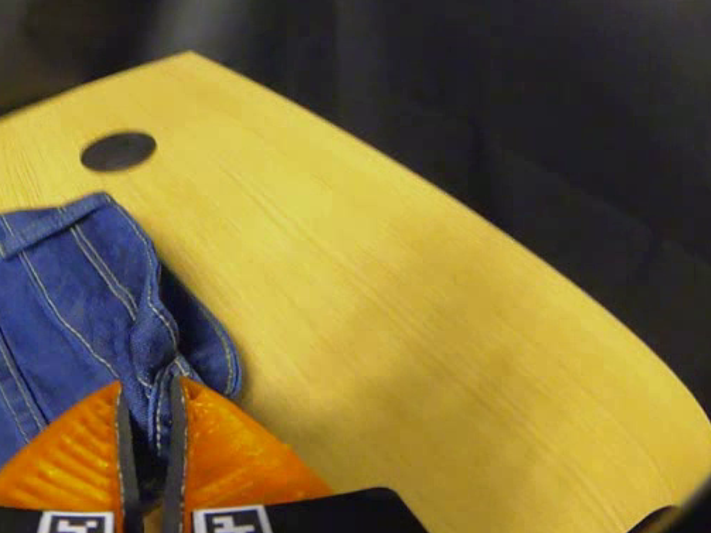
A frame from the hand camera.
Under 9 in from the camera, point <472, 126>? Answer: No.
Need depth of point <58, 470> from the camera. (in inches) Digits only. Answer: 3.0
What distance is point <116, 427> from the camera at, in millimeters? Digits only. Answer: 102
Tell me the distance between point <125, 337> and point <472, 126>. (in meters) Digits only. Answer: 0.531
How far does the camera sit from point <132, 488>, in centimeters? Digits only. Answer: 8.0
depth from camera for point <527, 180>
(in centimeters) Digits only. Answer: 55.9
